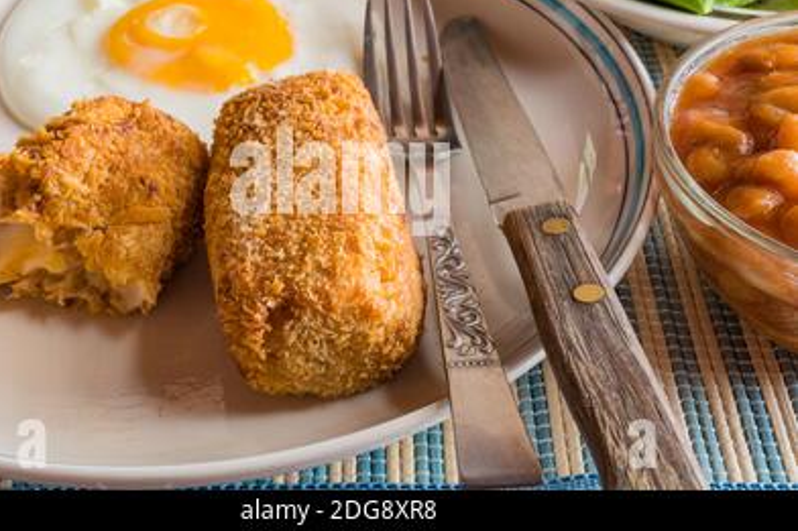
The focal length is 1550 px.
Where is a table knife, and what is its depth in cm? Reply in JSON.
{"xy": [564, 279], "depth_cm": 39.0}
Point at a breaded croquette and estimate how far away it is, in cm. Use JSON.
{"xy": [310, 261], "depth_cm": 39.2}
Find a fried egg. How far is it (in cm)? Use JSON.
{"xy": [174, 27], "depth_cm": 51.6}
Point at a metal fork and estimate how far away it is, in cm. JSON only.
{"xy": [440, 251], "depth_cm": 42.1}
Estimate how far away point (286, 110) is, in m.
0.43
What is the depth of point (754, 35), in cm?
44.2
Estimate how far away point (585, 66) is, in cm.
48.8
